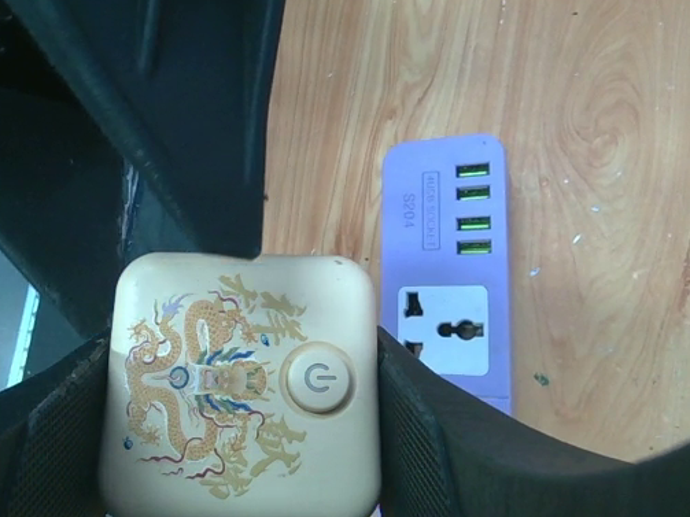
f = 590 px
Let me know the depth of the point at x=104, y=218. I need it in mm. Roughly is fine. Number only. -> 178
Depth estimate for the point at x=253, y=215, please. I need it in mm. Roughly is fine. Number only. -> 106
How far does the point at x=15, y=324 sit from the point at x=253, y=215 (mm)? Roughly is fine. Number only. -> 298
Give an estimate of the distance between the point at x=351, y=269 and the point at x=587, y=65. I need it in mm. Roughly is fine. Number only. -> 193
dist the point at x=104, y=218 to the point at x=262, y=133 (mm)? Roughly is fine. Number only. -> 91
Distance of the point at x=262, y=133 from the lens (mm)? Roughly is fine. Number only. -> 110
